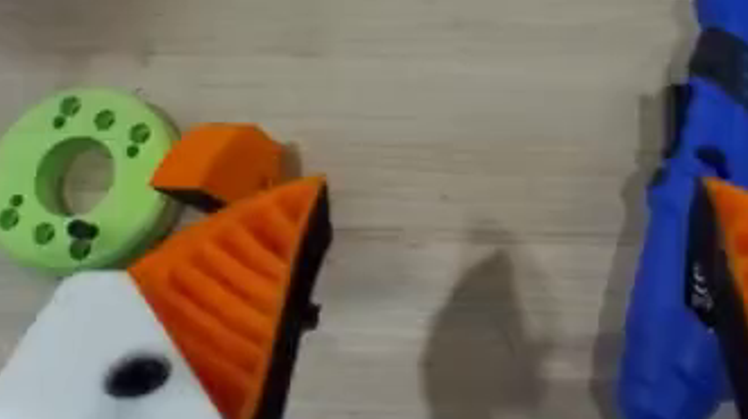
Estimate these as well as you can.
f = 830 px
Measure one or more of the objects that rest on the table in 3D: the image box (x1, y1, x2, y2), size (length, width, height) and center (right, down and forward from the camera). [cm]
orange plastic block: [152, 122, 283, 213]; [3.9, 2.7, 8.5]; [-5.8, -1.6, 36.6] cm

